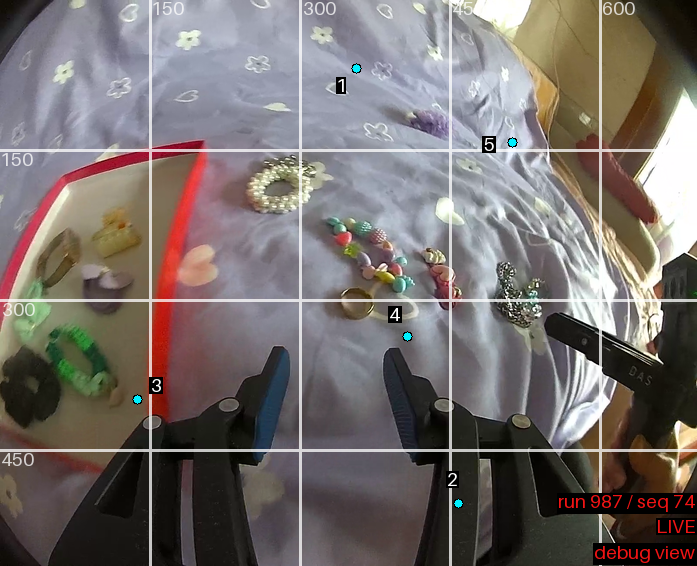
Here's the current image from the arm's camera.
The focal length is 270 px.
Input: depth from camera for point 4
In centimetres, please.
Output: 17.0 centimeters.
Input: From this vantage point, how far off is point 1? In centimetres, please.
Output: 39.5 centimeters.
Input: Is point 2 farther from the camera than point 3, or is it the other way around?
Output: Point 3.
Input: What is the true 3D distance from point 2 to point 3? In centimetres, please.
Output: 16.6 centimeters.
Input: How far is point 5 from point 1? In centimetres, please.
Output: 44.5 centimeters.
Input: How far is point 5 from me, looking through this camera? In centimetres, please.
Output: 52.0 centimeters.
